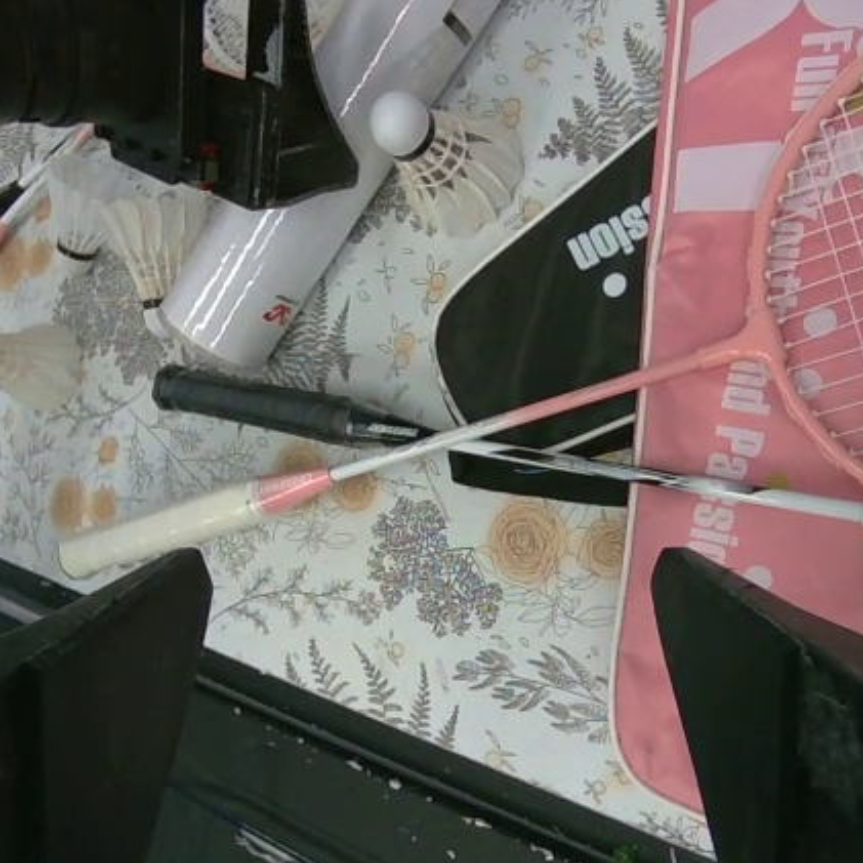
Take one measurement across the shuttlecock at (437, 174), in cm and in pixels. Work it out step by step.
Actual span ≈ 5.2 cm
Opposite edges: (424, 219), (456, 115)
Span in the image = √((456 - 424)² + (219 - 115)²) = 109 px
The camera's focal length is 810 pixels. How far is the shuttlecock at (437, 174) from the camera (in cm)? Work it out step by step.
Distance = focal length × actual span / span in the image = 810 × 5.2 / 109 = 38.6 cm
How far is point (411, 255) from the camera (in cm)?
43.5
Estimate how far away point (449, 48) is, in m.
0.40
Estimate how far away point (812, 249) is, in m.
0.30
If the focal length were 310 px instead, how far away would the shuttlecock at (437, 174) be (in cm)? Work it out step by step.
Distance = focal length × actual span / span in the image = 310 × 5.2 / 109 = 14.8 cm
